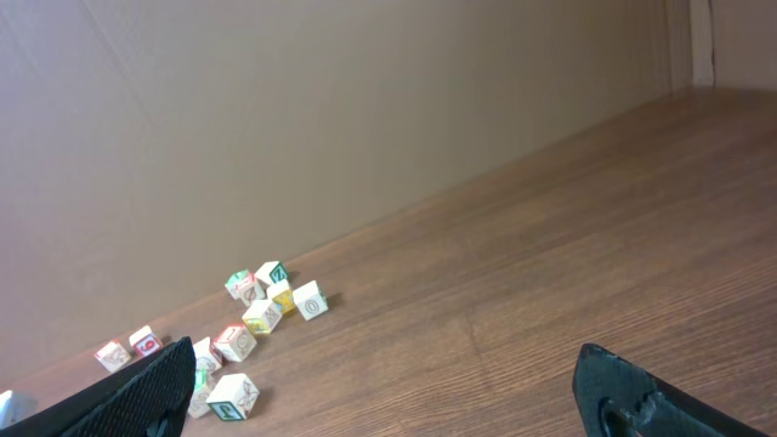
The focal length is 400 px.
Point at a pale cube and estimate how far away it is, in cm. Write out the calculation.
Position in the image: (236, 341)
Edges: (223, 355), (248, 330)
Apparent span = √((248 − 223)² + (355 − 330)²) = 35 px
Physical span ≈ 3.8 cm
Distance from the camera = focal length × physical span / apparent span = 400 × 3.8 / 35 = 43.4 cm
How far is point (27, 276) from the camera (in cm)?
61.7
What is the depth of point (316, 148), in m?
0.589
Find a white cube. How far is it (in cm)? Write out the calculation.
Position in the image: (233, 396)
Edges: (216, 385), (250, 409)
Apparent span = √((250 − 216)² + (409 − 385)²) = 42 px
Physical span ≈ 4.0 cm
Distance from the camera = focal length × physical span / apparent span = 400 × 4.0 / 42 = 38.1 cm
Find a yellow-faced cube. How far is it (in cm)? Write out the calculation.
Position in the image: (279, 291)
Edges: (274, 283), (288, 310)
Apparent span = √((288 − 274)² + (310 − 283)²) = 30 px
Physical span ≈ 3.9 cm
Distance from the camera = focal length × physical span / apparent span = 400 × 3.9 / 30 = 52.0 cm
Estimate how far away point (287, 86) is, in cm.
55.2
